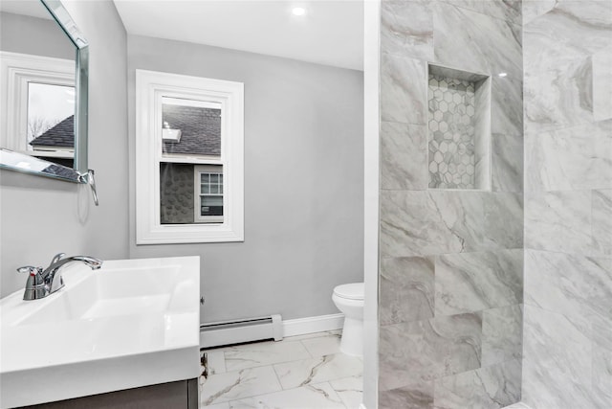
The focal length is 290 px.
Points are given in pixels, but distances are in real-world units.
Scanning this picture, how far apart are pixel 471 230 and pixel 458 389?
810 millimetres

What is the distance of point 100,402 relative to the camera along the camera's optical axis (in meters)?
0.56

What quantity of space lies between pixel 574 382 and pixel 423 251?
954 mm

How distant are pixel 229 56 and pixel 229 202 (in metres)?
1.24

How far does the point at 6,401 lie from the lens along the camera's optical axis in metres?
0.49

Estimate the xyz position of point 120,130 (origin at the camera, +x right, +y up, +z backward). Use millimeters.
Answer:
(-1312, 519, -2021)

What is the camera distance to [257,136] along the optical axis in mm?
2521

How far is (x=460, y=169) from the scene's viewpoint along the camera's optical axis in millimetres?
1562

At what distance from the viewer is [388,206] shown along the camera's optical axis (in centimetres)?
132

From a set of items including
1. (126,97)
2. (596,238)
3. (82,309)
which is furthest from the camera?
(126,97)

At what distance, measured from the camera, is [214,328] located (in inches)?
91.5

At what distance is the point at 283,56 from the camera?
2.58 meters

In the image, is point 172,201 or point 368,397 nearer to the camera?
point 368,397

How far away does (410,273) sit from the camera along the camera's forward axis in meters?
1.37

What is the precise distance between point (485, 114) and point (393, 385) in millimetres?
1456

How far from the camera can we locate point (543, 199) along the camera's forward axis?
1519mm

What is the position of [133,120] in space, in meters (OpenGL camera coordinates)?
(-1.35, 0.66, -2.24)

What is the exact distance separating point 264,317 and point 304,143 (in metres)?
1.60

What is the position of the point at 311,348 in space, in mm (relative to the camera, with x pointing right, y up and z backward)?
(43, -1164, -2326)

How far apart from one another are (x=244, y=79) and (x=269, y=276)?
1732mm

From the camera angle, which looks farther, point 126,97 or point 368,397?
point 126,97

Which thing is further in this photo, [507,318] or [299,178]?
[299,178]

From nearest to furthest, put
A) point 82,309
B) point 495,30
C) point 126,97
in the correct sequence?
point 82,309 < point 495,30 < point 126,97
